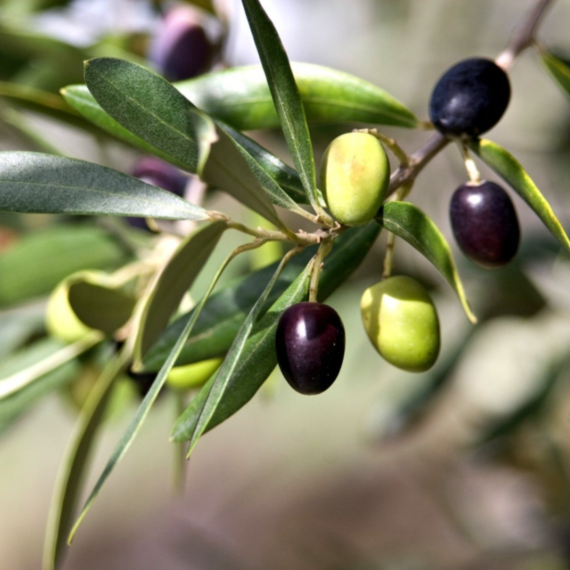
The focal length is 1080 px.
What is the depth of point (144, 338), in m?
0.220
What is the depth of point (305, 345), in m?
0.213
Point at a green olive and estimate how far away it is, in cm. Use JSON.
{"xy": [402, 323], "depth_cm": 24.0}
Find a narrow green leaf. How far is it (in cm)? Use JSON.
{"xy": [145, 406], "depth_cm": 22.3}
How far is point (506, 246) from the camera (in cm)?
24.6
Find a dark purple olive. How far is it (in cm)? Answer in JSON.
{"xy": [311, 346], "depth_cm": 21.2}
